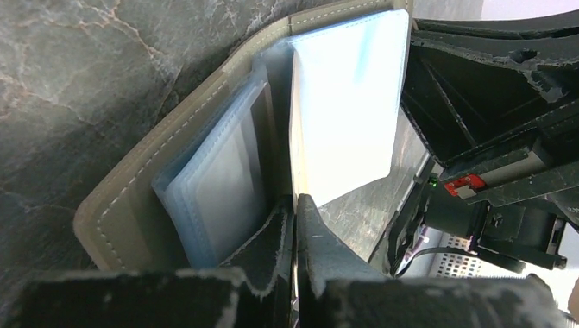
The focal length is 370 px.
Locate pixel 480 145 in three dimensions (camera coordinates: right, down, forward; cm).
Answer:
(8.7, -0.8, 16.7)

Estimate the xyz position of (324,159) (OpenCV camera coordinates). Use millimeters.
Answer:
(17, -2, 174)

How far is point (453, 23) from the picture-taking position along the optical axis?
168 mm

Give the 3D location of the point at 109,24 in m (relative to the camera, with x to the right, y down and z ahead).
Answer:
(-0.042, -0.032, 0.086)

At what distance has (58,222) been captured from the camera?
8.9cm

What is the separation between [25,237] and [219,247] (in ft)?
0.157

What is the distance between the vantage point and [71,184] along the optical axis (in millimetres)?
89

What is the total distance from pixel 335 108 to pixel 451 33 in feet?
0.214

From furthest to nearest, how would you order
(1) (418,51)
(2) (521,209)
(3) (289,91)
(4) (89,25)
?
(2) (521,209) → (1) (418,51) → (3) (289,91) → (4) (89,25)

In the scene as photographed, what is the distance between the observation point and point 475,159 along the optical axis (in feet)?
0.545

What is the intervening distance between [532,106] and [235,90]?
121 millimetres

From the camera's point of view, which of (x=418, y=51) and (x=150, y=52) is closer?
(x=150, y=52)

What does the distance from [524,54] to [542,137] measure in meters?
0.033

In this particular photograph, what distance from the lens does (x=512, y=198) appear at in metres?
0.159

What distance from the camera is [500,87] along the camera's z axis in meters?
0.155

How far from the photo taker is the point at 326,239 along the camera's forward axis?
0.095 meters

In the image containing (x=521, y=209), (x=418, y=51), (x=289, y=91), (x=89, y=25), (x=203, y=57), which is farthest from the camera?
(x=521, y=209)

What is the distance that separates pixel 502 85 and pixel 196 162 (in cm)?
13.2

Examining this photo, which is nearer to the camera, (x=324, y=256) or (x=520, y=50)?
(x=324, y=256)

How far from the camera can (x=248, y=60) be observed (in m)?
0.124

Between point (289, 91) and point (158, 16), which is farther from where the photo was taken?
point (289, 91)

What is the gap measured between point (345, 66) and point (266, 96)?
0.041m

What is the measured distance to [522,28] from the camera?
0.151 m
